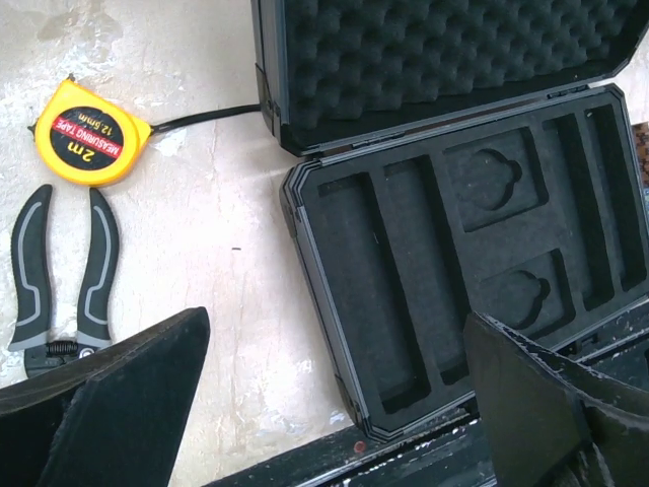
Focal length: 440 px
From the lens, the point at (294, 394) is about 14 in away.
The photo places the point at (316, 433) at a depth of 14 in.
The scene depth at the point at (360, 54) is 11 in.
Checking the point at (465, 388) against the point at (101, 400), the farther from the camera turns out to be the point at (465, 388).
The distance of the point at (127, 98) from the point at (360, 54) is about 6 in.
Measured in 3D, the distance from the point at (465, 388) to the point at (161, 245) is 10 in.
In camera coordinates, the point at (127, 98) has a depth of 12 in.
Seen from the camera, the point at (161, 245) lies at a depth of 13 in.
